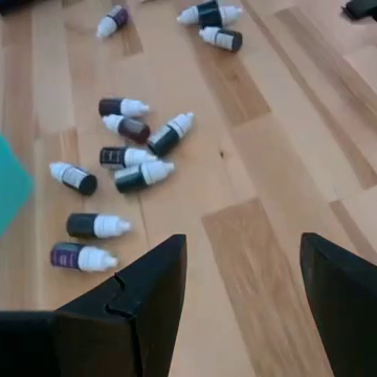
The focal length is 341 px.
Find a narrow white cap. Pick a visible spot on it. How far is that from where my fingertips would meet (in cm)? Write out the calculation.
Where the fingertips would meet: pixel (246, 251), depth ~ 11.0 cm
Narrow white cap: pixel (120, 224), depth ~ 25.0 cm
Ahead = object depth - fingertip depth = 25.0 - 11.0 = 14.0 cm
Right of the fingertips ~ -7.9 cm
Down from the fingertips ~ 0.5 cm
Total distance = sqrt(ahead**2 + right**2 + down**2) = sqrt(14.0**2 + (-7.9)**2 + 0.5**2) = 16.1 cm
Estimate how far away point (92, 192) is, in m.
0.28
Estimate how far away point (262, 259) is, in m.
0.23
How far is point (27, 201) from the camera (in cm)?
29.4
